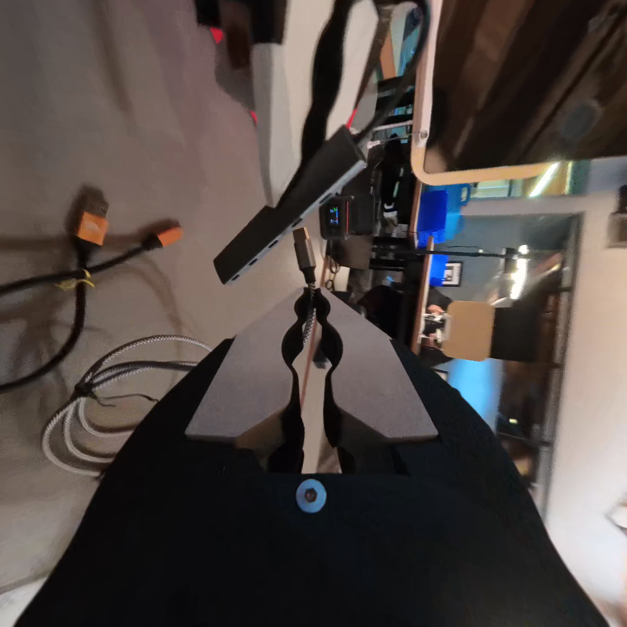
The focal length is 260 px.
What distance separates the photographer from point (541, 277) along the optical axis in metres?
3.33

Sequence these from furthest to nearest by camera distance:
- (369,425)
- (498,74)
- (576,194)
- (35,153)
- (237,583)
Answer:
(576,194)
(498,74)
(35,153)
(369,425)
(237,583)

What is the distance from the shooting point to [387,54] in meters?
0.64

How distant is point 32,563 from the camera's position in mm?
170

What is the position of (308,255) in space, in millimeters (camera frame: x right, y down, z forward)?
(-3, -33, 148)

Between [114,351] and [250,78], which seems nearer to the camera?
[250,78]

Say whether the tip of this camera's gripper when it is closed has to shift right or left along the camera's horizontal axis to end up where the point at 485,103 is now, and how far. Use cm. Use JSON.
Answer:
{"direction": "right", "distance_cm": 26.3}

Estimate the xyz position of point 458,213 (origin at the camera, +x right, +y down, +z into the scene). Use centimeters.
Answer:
(106.4, -73.7, 193.7)

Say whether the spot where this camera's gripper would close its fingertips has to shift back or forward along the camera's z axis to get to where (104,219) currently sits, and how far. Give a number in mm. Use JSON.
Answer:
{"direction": "forward", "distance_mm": 22}

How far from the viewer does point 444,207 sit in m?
1.72

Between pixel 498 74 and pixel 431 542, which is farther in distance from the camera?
pixel 498 74

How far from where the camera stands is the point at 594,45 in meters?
0.36

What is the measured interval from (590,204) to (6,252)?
4.67m

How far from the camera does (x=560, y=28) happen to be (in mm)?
356

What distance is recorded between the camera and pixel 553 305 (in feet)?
10.66

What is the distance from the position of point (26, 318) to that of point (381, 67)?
0.95m

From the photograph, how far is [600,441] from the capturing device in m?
2.85

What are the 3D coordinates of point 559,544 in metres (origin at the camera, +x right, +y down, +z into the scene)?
(2.711, 2.542, 2.898)

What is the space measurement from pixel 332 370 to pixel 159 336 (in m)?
0.20

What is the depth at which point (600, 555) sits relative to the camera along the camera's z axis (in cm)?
275.9

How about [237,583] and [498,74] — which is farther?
[498,74]

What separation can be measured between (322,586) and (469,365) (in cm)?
410.2

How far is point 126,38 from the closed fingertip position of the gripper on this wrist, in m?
0.22

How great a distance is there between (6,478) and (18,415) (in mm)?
37

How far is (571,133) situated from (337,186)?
1.708 feet

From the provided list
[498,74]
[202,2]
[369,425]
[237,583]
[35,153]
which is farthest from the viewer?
[498,74]

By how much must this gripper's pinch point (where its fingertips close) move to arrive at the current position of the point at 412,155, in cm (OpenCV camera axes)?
(16.8, -25.5, 29.4)
